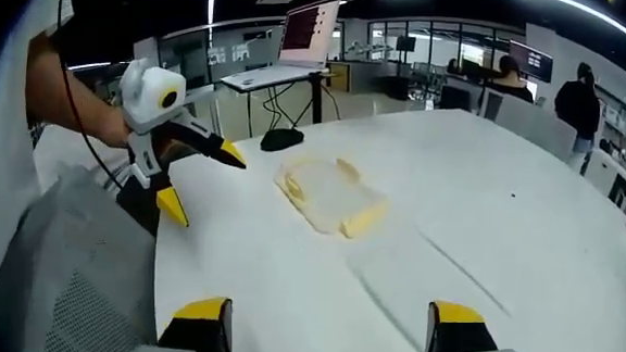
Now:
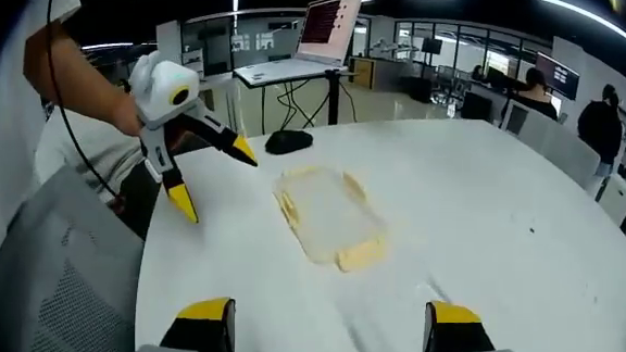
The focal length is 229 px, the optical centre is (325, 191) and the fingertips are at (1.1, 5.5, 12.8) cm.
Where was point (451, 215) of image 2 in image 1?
[440, 188]
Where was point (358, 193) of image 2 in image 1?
[352, 175]
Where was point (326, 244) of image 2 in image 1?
[331, 217]
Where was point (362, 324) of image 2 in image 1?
[372, 278]
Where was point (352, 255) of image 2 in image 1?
[355, 224]
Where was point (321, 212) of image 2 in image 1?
[321, 192]
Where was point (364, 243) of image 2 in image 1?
[365, 214]
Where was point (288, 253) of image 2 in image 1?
[297, 228]
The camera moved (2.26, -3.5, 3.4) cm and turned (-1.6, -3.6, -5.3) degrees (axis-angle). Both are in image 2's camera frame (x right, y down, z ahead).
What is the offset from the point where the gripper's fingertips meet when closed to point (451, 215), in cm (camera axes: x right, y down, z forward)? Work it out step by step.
Match in image 1: (440, 188)
Lens distortion: too large to triangulate
Depth ≈ 31.5 cm
Right of the camera ≈ 19.6 cm
Down from the camera ≈ 3.7 cm
Offset = (right, down, depth) - fingertips = (19.6, 3.7, 31.5) - (1.1, 5.5, 12.8) = (18.5, -1.8, 18.7) cm
Is that point where the fingertips would close? no
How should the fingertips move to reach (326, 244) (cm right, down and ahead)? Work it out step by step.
Match in image 1: (331, 217)
Lens distortion: small
Corrected for the turn = (331, 217) rotated by (1.6, 3.6, 5.3) degrees = (343, 212)
Shift in y = 212 - 244 = -32 px
Pixels from centre = 212 - 191 = 21 px
Depth = (focal length * move down - pixels from centre * move ahead) / shift = (229 * (-3.5) - 21 * 3.4) / (-32) = (-801.5 - 71.4) / (-32) = -872.9 / (-32) = 27.3 cm
Right of the camera ≈ 0.2 cm
Down from the camera ≈ 6.5 cm
Offset = (right, down, depth) - fingertips = (0.2, 6.5, 27.3) - (1.1, 5.5, 12.8) = (-0.9, 1.0, 14.5) cm
Is that point where the fingertips would close? no
